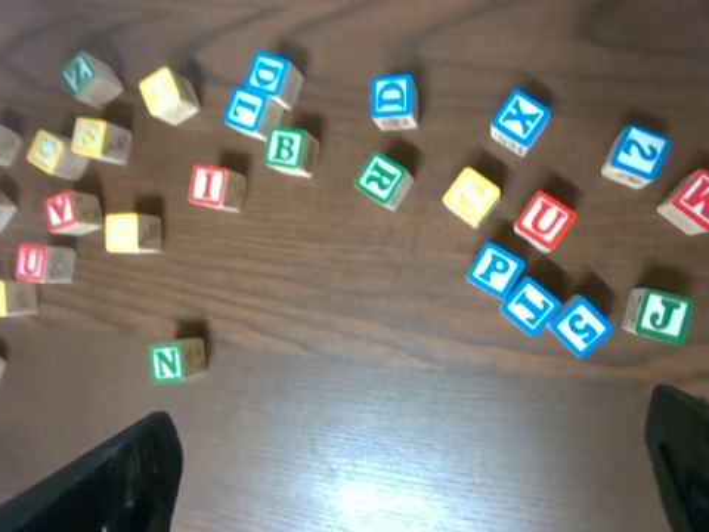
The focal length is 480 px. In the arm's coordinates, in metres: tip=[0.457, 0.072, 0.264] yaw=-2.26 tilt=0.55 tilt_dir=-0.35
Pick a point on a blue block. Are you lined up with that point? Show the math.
Blue block: at (531, 305)
Where the gripper would land: (470, 341)
Error right in the image ≈ 0.042 m
Error up in the image ≈ 0.027 m
Image right, in the arm's axes = (cos(yaw), sin(yaw)) = (cos(-2.26), sin(-2.26)) = (-0.636, -0.772)
Image up, in the arm's axes = (-sin(yaw), cos(yaw)) = (0.772, -0.636)
Move = error right × image right + error up × image up = 0.042 × (-0.636, -0.772) + 0.027 × (0.772, -0.636) = (-0.006, -0.050) m
Target = tip + move = (0.457, 0.072) + (-0.006, -0.050) = (0.451, 0.022) m
Distance to move = √((-0.006)² + (-0.050)²) = 0.050 m
Lined up (within 0.02 m)? 0.050 ≥ 0.02, so no
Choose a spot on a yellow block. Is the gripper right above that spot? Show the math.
Yellow block: at (471, 197)
Where the gripper would land: (470, 341)
Error right in the image ≈ 0.004 m
Error up in the image ≈ 0.100 m
Image right, in the arm's axes = (cos(yaw), sin(yaw)) = (cos(-2.26), sin(-2.26)) = (-0.636, -0.772)
Image up, in the arm's axes = (-sin(yaw), cos(yaw)) = (0.772, -0.636)
Move = error right × image right + error up × image up = 0.004 × (-0.636, -0.772) + 0.100 × (0.772, -0.636) = (0.075, -0.067) m
Target = tip + move = (0.457, 0.072) + (0.075, -0.067) = (0.532, 0.005) m
Distance to move = √(0.075² + (-0.067)²) = 0.101 m
Lined up (within 0.02 m)? 0.101 ≥ 0.02, so no
